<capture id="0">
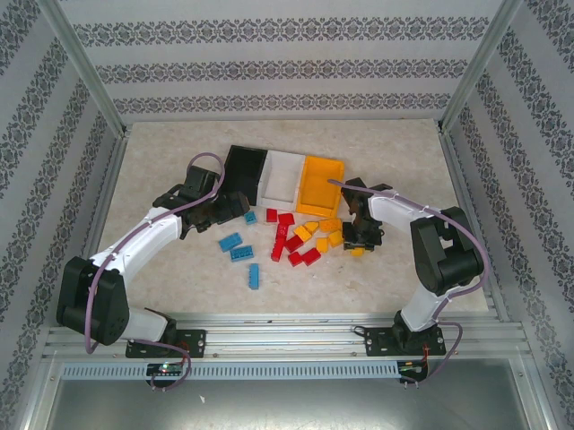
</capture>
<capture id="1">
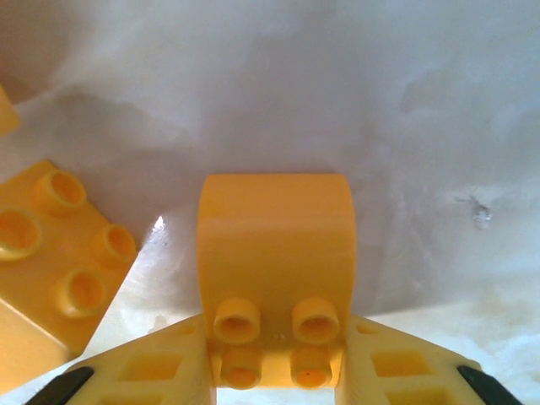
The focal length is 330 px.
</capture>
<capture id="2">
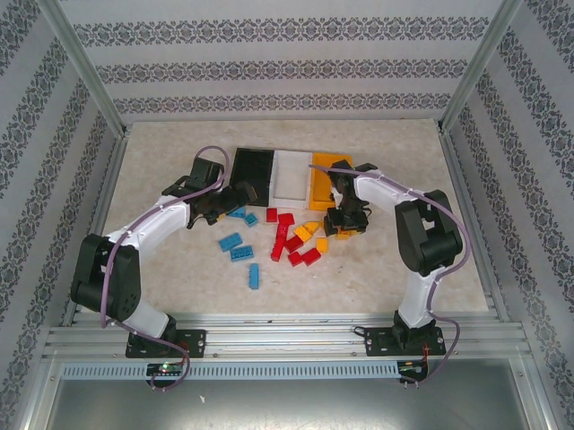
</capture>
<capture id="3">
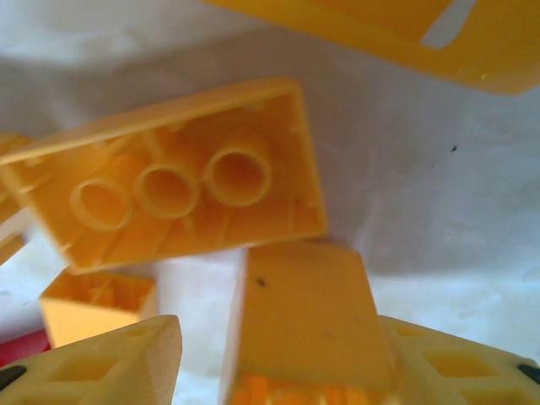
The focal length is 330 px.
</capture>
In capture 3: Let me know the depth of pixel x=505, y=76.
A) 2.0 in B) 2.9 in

B

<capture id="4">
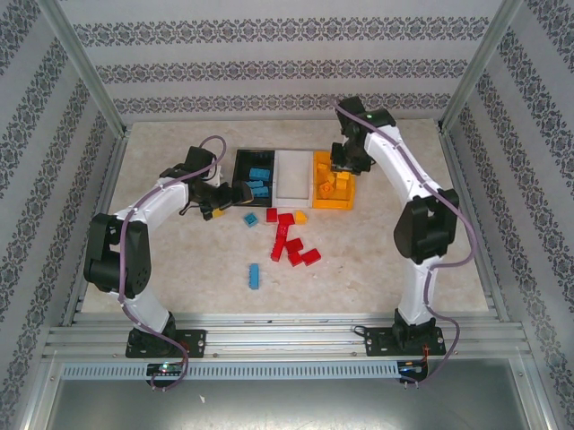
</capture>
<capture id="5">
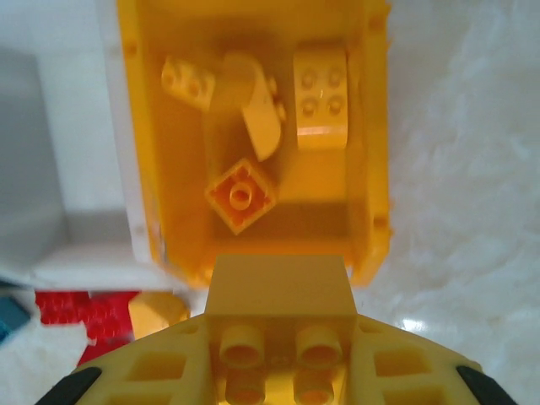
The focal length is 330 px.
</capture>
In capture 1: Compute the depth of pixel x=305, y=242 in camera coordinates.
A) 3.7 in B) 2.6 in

B

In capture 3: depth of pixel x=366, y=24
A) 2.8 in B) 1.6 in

A

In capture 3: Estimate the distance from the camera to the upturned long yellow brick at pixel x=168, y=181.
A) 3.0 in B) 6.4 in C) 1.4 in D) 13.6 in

A

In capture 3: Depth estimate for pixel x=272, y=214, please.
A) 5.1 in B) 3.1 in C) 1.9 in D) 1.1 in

B

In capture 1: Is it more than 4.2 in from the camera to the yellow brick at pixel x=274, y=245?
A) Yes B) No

B

